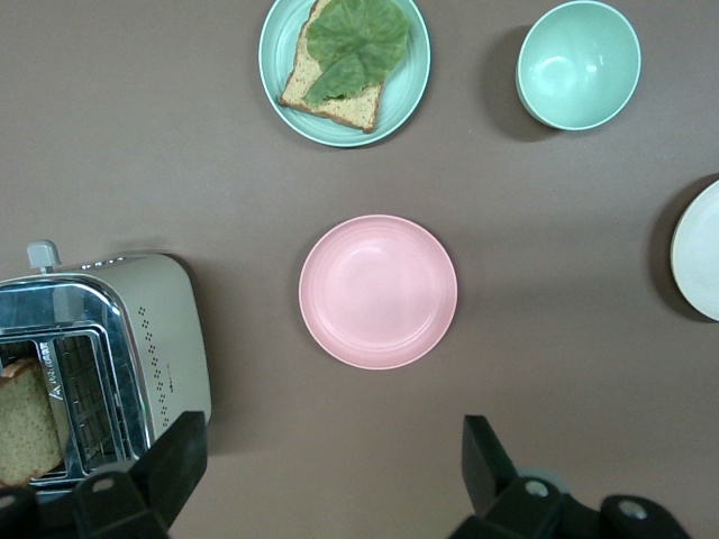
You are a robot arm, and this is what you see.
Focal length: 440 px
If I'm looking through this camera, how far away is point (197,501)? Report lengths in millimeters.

around 616 mm

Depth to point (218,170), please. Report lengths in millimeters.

around 541 mm

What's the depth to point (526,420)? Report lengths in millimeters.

around 596 mm

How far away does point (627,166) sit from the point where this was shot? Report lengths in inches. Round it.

around 21 in

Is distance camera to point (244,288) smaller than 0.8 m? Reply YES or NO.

YES

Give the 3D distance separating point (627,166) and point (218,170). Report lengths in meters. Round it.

around 0.51 m

